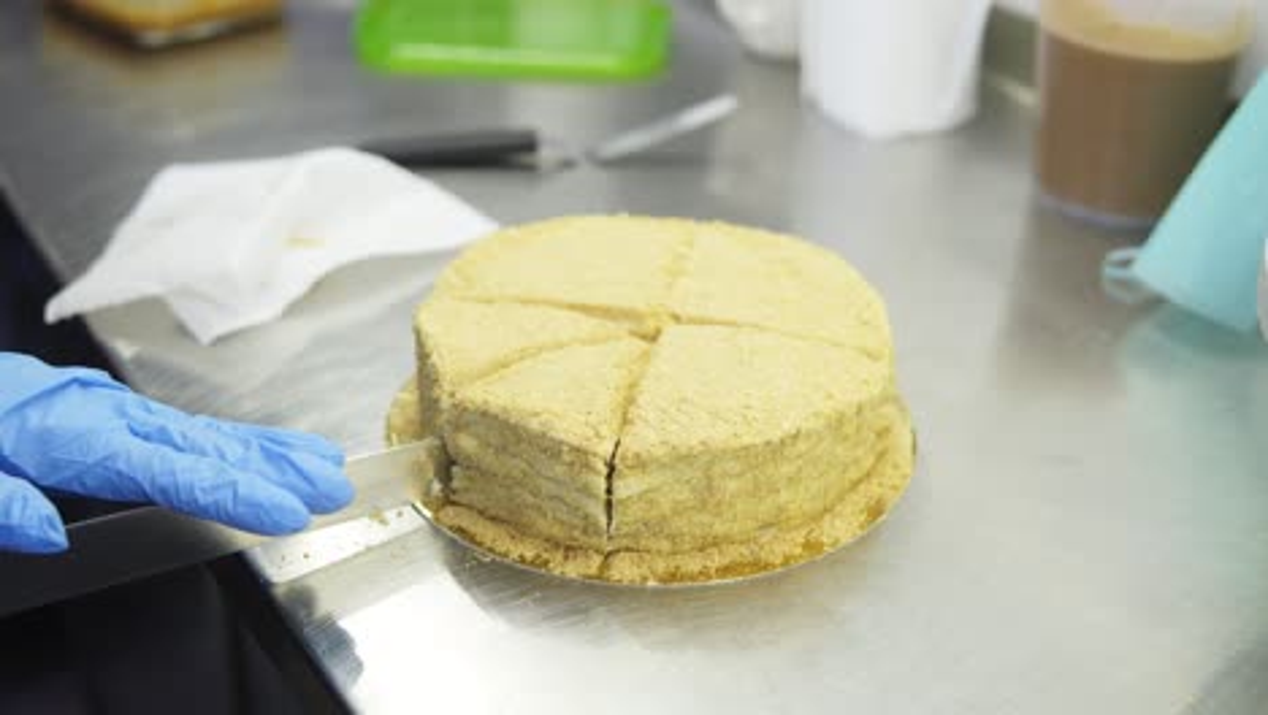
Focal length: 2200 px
How wide is the knife on counter near <540, 147>, so I know how far to open the claw, in centimeters? Return JSON.
Answer: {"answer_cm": 2.3}
will need to grip the knife handle near <456, 147>, how wide is it
Report lengths in centimeters. Return JSON.
Answer: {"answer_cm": 1.9}
How broad is the round sponge cake near <657, 396>, in centimeters? Return JSON.
Answer: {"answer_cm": 21.7}
How wide is the cake slice wedge near <746, 442> where the fingers would close on it, in centimeters? Return JSON.
Answer: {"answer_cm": 11.0}
What is the direct line distance between the crumpled napkin near <261, 236> and the round sponge cake near <657, 396>, in centimeters? Return JSON.
Answer: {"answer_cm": 28.4}
